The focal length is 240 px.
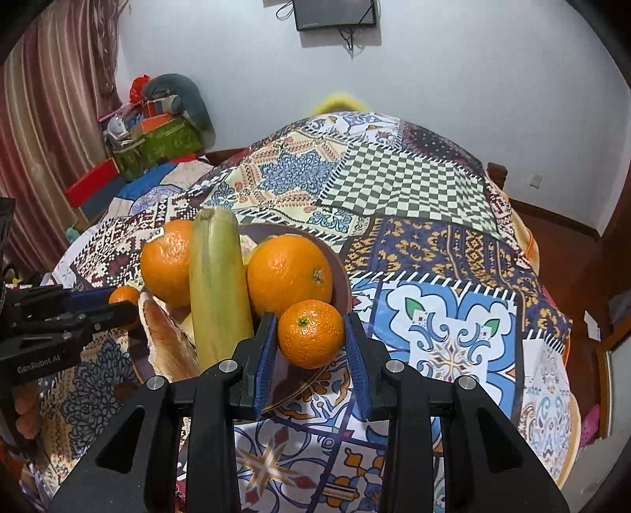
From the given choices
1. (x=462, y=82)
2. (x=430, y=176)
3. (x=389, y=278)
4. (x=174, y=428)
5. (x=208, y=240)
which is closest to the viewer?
(x=174, y=428)

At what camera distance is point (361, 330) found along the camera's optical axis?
0.10 metres

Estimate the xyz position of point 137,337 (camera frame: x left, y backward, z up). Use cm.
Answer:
(14.5, -16.3, -6.5)

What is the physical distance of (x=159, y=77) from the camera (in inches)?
39.84

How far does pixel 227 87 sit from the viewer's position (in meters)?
1.16

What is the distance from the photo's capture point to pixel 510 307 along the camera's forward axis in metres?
0.15

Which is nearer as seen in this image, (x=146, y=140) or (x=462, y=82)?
(x=462, y=82)

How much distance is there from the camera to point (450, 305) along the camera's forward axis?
0.16 metres

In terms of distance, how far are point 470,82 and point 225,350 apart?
4.639ft

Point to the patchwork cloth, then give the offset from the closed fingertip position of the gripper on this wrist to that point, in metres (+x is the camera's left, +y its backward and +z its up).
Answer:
(394, 186), offset (-0.130, -0.213, 0.152)

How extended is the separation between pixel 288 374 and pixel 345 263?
0.402 ft

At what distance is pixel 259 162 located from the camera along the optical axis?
0.38 meters

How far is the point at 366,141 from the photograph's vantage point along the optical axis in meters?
0.41

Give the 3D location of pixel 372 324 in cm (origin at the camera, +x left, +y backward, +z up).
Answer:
(-4.5, -16.4, -4.4)

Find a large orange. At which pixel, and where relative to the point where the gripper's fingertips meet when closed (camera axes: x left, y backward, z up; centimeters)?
[290,274], offset (1.1, -1.2, 2.9)

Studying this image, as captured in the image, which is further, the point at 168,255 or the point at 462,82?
the point at 462,82

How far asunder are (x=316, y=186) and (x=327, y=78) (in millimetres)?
1085

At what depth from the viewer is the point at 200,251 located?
12.7cm

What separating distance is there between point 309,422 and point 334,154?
39.9 cm
